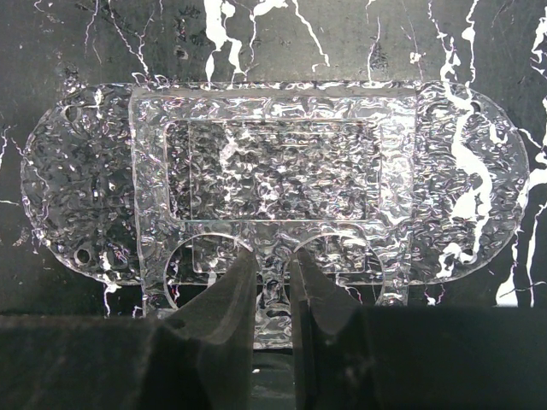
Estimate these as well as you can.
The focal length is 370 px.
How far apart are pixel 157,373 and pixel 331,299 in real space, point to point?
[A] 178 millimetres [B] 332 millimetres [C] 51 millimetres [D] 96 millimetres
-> [C] 51 millimetres
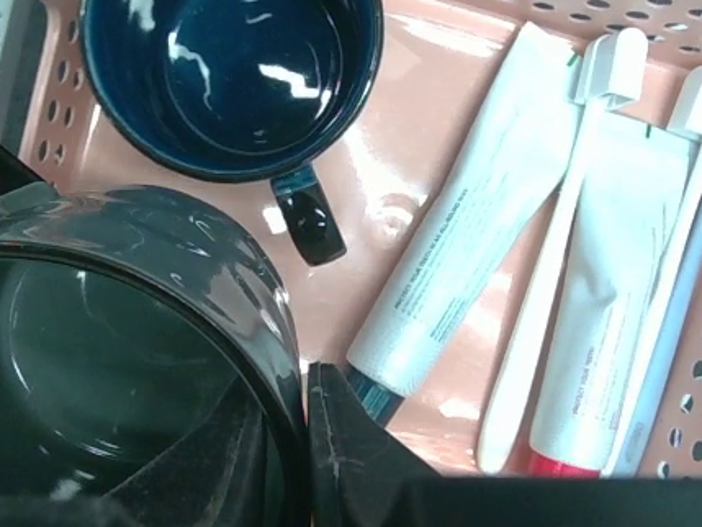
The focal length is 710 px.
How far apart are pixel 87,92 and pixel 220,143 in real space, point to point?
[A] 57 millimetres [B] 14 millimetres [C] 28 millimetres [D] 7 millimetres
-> [A] 57 millimetres
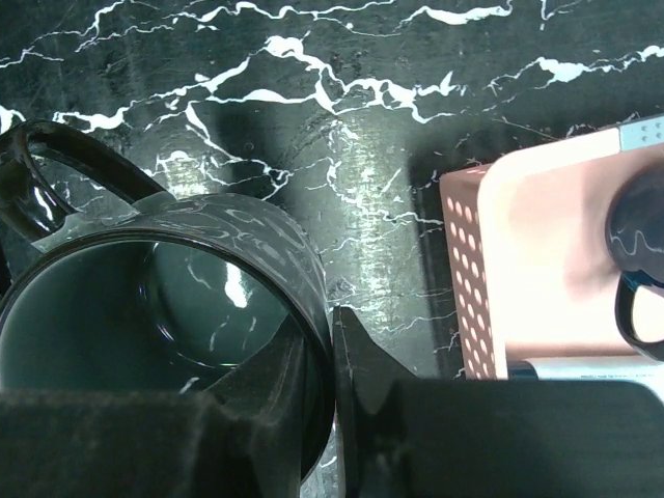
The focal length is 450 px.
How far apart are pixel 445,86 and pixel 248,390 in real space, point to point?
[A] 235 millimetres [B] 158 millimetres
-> [A] 235 millimetres
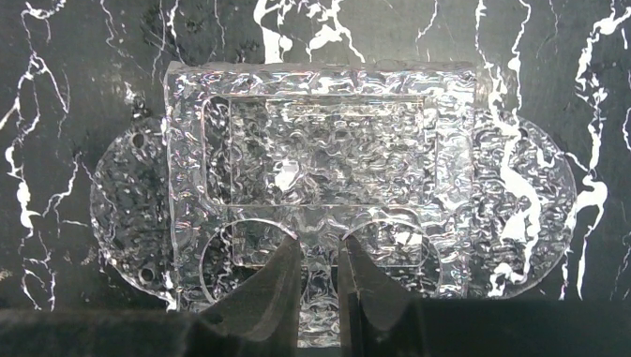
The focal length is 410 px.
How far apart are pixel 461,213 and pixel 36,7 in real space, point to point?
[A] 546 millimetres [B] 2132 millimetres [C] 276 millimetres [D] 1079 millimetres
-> [C] 276 millimetres
